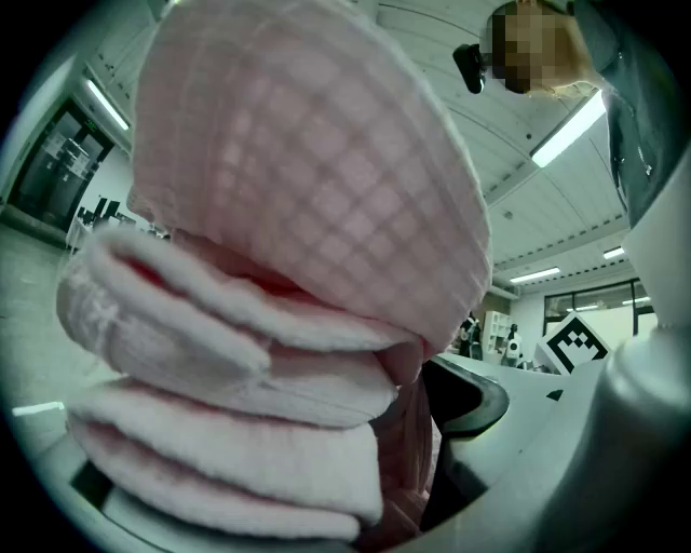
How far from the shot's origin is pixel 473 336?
2786 millimetres

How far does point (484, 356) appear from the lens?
10.472 feet

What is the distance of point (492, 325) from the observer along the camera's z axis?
3.567m

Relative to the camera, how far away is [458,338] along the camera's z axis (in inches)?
121.04
